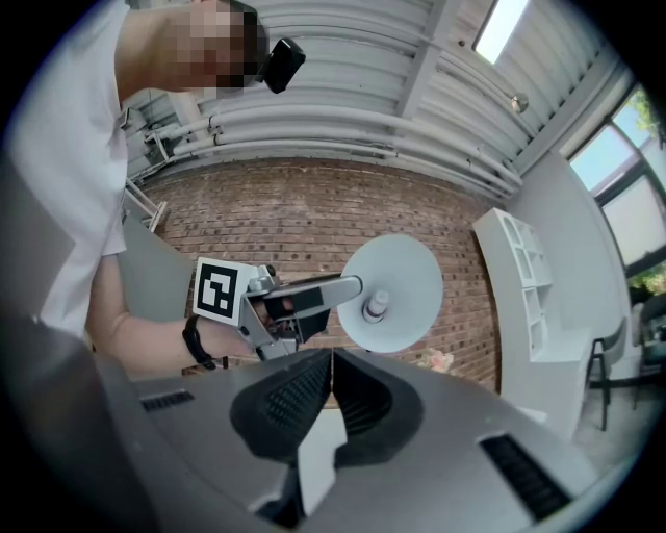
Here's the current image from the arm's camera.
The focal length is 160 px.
Which one is less deep in the scene, the point at (x=381, y=182) or the point at (x=447, y=360)?
The point at (x=447, y=360), by the look of it.
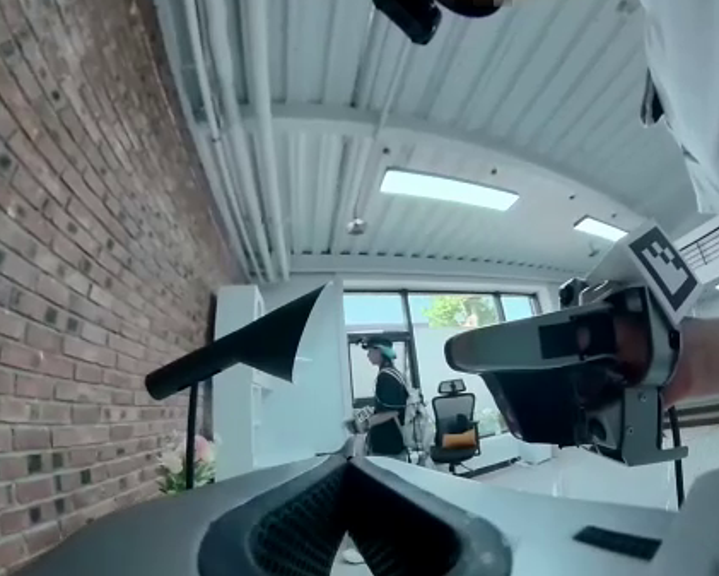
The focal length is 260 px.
Which one is less deep in the scene, the point at (x=315, y=106) or the point at (x=530, y=460)?
The point at (x=315, y=106), by the look of it.
